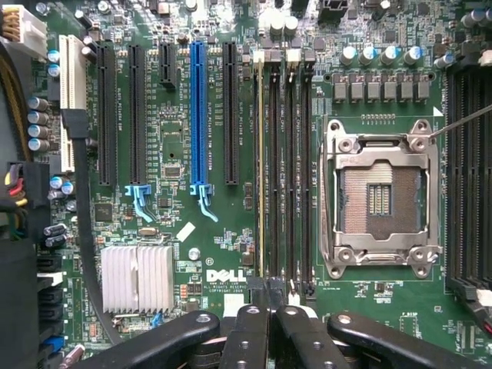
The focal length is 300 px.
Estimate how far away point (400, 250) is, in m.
0.193
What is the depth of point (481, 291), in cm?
18.0
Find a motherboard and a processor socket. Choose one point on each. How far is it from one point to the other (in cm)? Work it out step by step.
Motherboard: at (267, 142), depth ≈ 19.7 cm
Processor socket: at (380, 178), depth ≈ 19.3 cm
Difference across the image ≈ 7.6 cm
Depth difference = 19.7 - 19.3 = 0.4 cm
Total distance = sqrt(difference across the image^2 + depth difference^2) = sqrt(7.6^2 + 0.4^2) = 7.6 cm
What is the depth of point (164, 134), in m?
0.201
